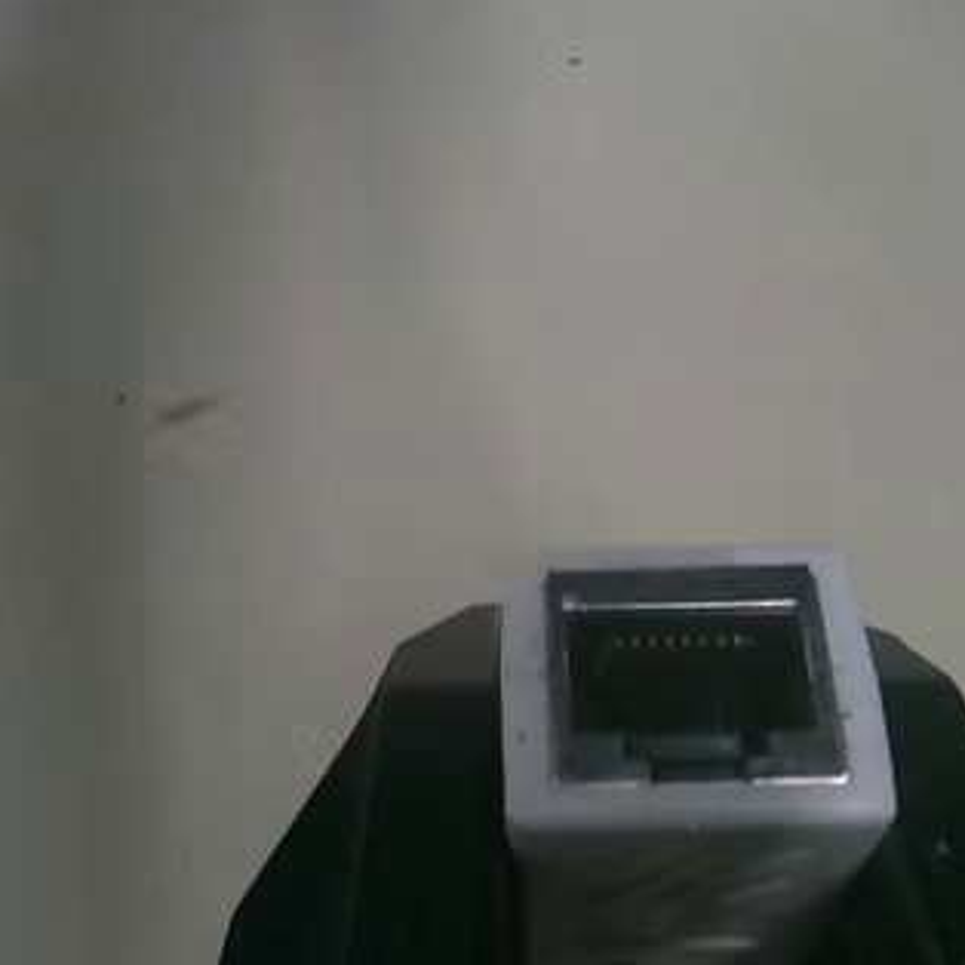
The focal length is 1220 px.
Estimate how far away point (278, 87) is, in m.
0.15
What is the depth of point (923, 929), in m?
0.06
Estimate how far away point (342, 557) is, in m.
0.11
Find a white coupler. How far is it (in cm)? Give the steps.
Location: (696, 723)
Endpoints: (507, 782), (891, 773)
Size in the image = sqrt((891 - 507)^2 + (782 - 773)^2) = 384 px
Real size: about 2.1 cm
Depth = focal length * real size / size in the image = 1220 * 2.1 / 384 = 6.7 cm
